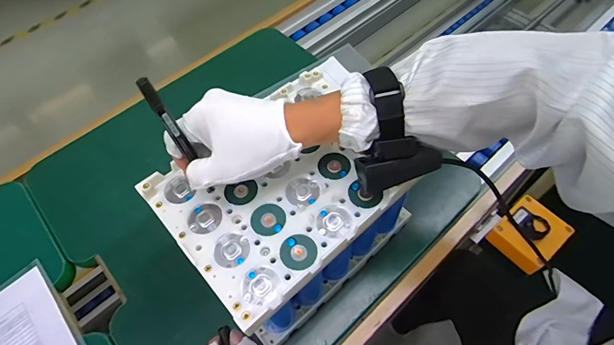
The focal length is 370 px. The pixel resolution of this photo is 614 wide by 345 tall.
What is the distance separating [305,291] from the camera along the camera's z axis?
0.414m

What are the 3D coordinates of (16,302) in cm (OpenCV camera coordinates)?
(-36.6, 16.4, 46.1)

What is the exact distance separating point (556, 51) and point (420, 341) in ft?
3.533

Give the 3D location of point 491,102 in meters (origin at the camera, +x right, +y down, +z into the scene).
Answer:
(0.139, -0.053, 0.276)

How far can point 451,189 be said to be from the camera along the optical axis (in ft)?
1.665

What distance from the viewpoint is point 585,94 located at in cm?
24.9

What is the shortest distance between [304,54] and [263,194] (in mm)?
407

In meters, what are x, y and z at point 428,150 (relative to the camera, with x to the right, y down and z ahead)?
(0.103, -0.018, 0.310)

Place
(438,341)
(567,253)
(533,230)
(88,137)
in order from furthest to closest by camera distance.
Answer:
1. (438,341)
2. (88,137)
3. (567,253)
4. (533,230)

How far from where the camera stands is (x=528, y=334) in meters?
0.524

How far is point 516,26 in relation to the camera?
4.990 ft

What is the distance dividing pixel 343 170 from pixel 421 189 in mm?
187

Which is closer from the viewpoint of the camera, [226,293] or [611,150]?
[611,150]

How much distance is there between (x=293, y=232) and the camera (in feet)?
1.089

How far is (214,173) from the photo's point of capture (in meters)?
0.300

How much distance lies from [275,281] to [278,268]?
0.037 ft

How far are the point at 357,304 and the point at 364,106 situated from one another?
0.257 m

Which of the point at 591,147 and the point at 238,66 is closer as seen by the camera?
the point at 591,147

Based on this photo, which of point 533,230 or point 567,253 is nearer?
point 533,230

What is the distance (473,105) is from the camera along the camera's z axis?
0.278 meters

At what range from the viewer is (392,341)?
3.828ft

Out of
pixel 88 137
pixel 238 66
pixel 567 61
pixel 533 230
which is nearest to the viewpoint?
pixel 567 61

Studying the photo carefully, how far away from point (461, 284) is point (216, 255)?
0.554 metres
